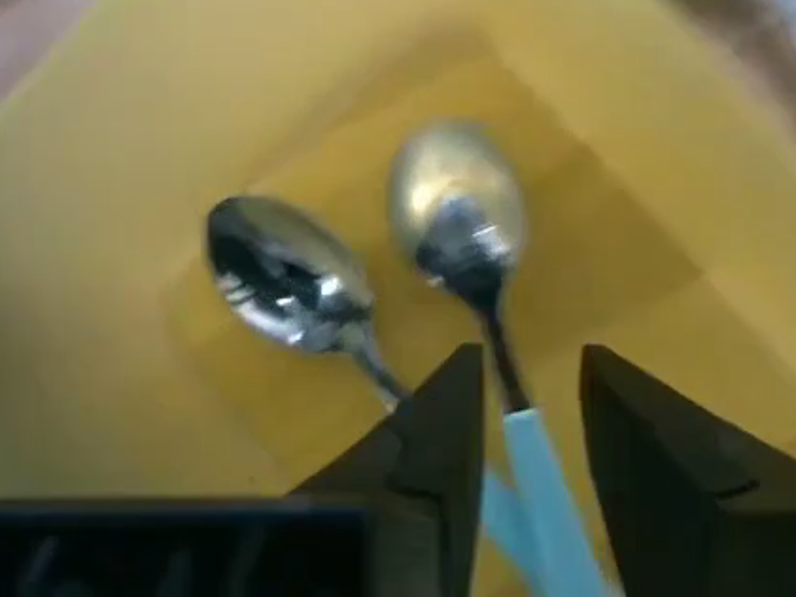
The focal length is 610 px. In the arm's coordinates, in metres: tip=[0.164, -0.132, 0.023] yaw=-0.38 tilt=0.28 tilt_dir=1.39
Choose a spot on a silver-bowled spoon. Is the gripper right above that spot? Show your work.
Silver-bowled spoon: at (471, 240)
Where the gripper would land: (529, 330)
Error right in the picture: about -0.012 m
Error up in the picture: about 0.022 m
Picture right, in the arm's axes = (cos(yaw), sin(yaw)) = (cos(-0.38), sin(-0.38)) = (0.929, -0.371)
Picture up, in the arm's axes = (-sin(yaw), cos(yaw)) = (0.371, 0.929)
Move = error right * picture right + error up * picture up = -0.012 * (0.929, -0.371) + 0.022 * (0.371, 0.929) = (-0.003, 0.025) m
Target = tip + move = (0.164, -0.132) + (-0.003, 0.025) = (0.161, -0.107) m
Distance to move = sqrt((-0.003)^2 + 0.025^2) = 0.025 m
Lined up (within 0.02 m)? 0.025 >= 0.02, so no
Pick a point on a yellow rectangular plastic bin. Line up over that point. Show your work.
Yellow rectangular plastic bin: at (93, 276)
Where the gripper would land: (529, 330)
Error right in the picture: about -0.107 m
Error up in the picture: about 0.012 m
Picture right, in the arm's axes = (cos(yaw), sin(yaw)) = (cos(-0.38), sin(-0.38)) = (0.929, -0.371)
Picture up, in the arm's axes = (-sin(yaw), cos(yaw)) = (0.371, 0.929)
Move = error right * picture right + error up * picture up = -0.107 * (0.929, -0.371) + 0.012 * (0.371, 0.929) = (-0.095, 0.051) m
Target = tip + move = (0.164, -0.132) + (-0.095, 0.051) = (0.069, -0.081) m
Distance to move = sqrt((-0.095)^2 + 0.051^2) = 0.108 m
Lined up before moving (within 0.02 m)? 0.108 >= 0.02, so no
